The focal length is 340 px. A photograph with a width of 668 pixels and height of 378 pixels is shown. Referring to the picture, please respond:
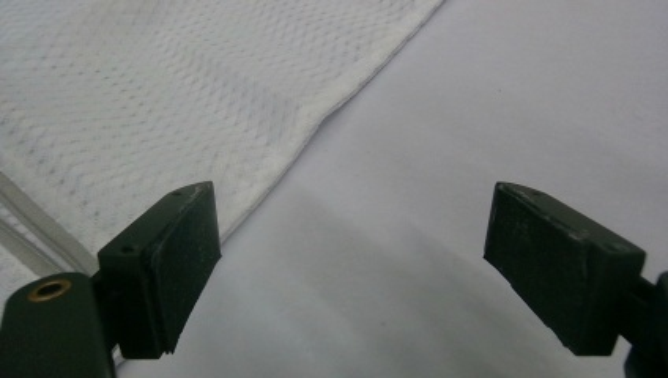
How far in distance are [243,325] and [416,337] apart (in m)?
0.061

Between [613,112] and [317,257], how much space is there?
14.3cm

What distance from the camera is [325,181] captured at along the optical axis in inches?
5.80

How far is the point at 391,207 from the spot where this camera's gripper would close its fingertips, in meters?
0.030

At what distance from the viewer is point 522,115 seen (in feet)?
0.501

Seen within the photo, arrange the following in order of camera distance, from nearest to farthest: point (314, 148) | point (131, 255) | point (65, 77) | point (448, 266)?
point (131, 255), point (448, 266), point (314, 148), point (65, 77)

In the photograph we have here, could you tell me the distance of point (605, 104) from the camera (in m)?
0.151

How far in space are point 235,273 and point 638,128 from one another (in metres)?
0.177

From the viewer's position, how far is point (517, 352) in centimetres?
11.0

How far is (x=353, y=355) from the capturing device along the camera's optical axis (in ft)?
0.376

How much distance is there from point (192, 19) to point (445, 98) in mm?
156

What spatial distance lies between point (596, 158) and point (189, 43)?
0.211 meters

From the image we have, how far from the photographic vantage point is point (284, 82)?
0.174 m

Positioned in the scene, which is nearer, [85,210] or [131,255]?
[131,255]

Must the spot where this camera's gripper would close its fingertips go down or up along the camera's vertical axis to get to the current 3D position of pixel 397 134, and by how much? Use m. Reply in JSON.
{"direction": "up", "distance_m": 0.031}

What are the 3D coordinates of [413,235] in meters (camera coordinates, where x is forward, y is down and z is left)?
(0.132, 0.018, -0.031)

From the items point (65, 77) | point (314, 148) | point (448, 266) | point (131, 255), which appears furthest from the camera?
point (65, 77)

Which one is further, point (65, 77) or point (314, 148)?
point (65, 77)

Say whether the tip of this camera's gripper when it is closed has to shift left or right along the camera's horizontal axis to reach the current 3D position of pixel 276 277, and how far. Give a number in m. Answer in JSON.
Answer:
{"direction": "left", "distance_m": 0.030}

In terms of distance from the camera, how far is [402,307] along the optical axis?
120 mm

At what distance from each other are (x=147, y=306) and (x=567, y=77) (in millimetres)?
189

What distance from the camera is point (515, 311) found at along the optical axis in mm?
115

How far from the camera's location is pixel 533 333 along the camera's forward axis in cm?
11.2

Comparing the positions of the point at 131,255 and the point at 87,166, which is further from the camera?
the point at 87,166

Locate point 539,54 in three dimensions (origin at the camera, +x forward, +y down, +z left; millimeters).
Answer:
(169, -67, -102)

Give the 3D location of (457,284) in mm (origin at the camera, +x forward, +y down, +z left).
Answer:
(122, 34, -44)

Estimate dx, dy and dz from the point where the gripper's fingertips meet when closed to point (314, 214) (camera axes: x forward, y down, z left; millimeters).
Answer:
(28, 4, 17)
